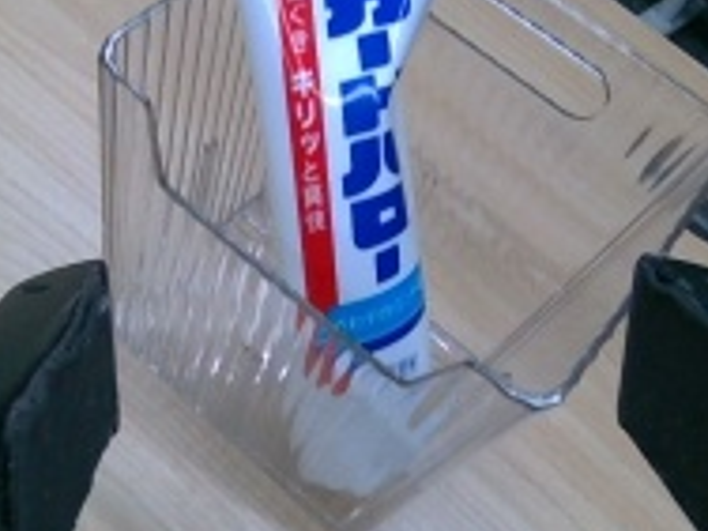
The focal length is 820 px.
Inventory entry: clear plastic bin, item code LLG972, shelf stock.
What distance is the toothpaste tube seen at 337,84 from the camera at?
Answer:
Around 17.8 cm.
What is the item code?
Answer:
The item code is LLG972.
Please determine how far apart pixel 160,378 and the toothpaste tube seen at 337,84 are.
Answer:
approx 10.3 cm
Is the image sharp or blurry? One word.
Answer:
Blurry
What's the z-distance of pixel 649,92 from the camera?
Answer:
19.0 cm from the camera.
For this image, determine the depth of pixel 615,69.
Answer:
Roughly 19.2 cm from the viewpoint.
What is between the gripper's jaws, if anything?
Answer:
A clear plastic container with a tube in it is between the open jaws.
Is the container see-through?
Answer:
Yes, the container is clear.
